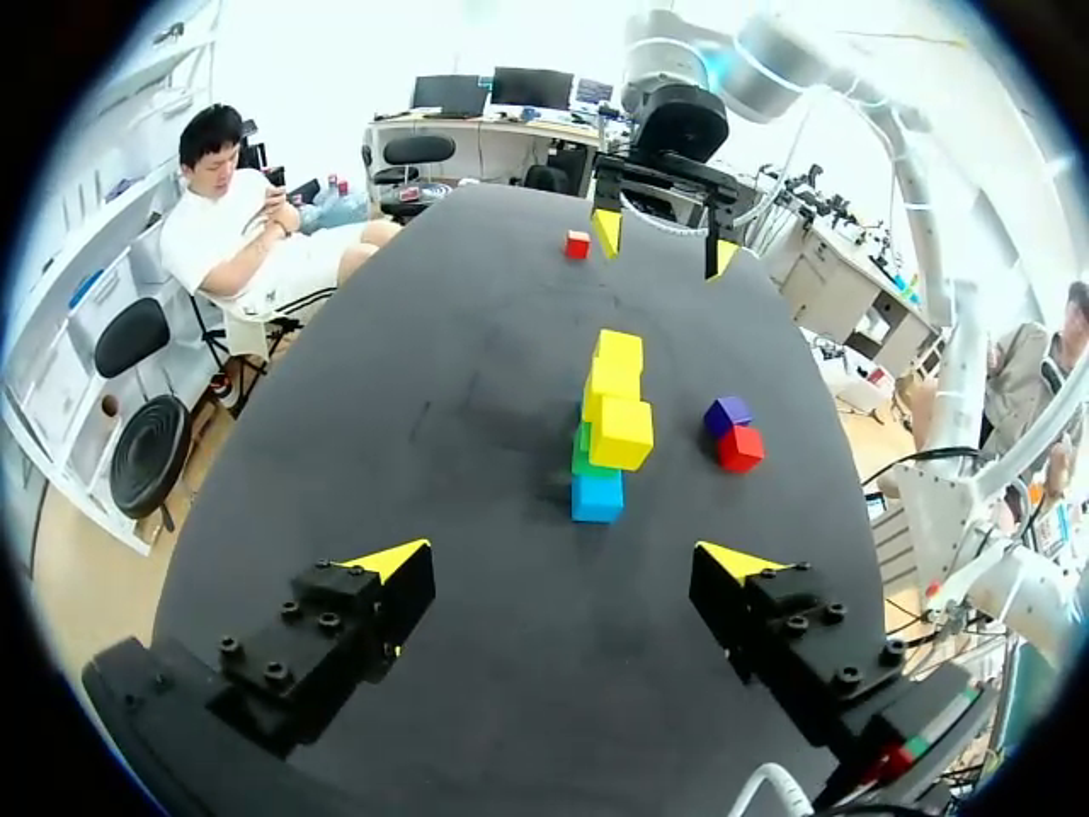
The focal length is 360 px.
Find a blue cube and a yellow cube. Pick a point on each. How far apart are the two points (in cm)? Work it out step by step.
Blue cube: pixel (596, 494), depth: about 23.5 cm
Yellow cube: pixel (621, 433), depth: about 19.5 cm
Offset in the image plane: about 4.4 cm
Depth offset = 23.5 - 19.5 = 4.0 cm
Total distance = sqrt(offset in the image plane^2 + depth offset^2) = sqrt(4.4^2 + 4.0^2) = 5.9 cm
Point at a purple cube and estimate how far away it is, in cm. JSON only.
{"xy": [727, 412], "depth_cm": 30.6}
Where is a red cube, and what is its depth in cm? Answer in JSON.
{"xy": [739, 446], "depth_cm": 28.4}
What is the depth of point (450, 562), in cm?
21.7
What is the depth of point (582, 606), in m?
0.215
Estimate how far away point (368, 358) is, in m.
0.309
